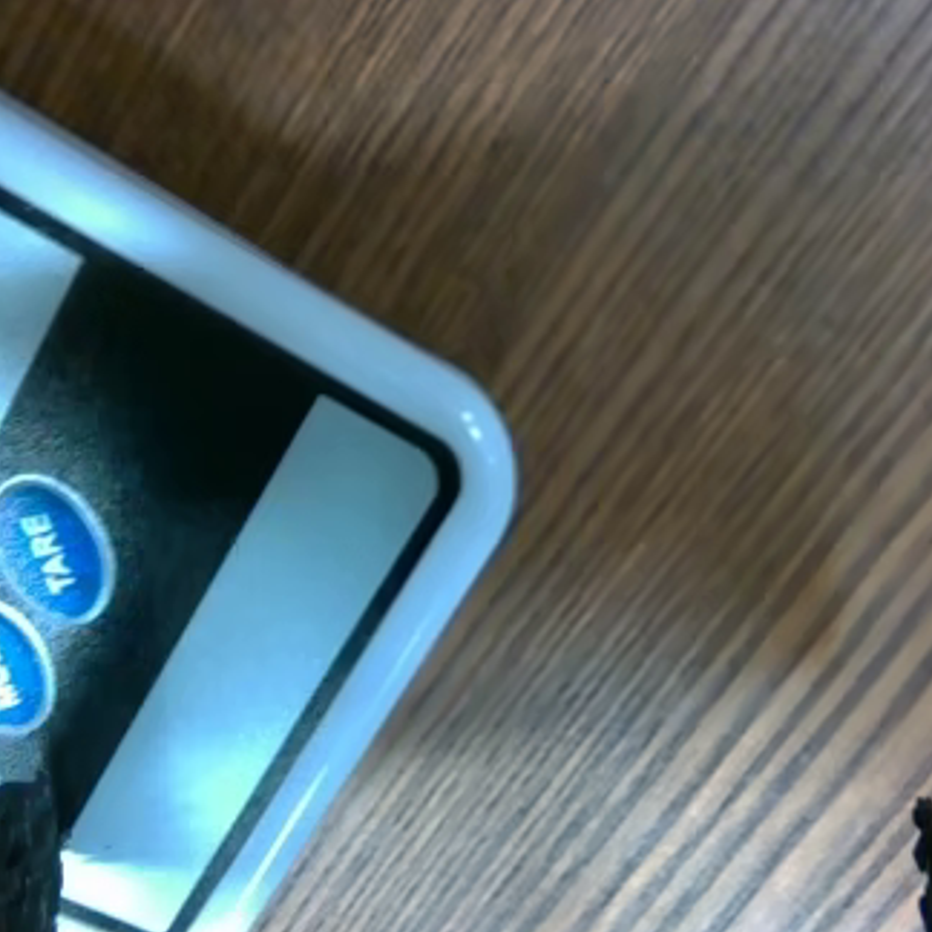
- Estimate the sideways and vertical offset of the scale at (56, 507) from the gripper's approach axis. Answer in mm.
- It's 43 millimeters to the left and 33 millimeters up in the gripper's frame.
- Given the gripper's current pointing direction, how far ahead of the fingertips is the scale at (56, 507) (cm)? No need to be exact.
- 1 centimeter.
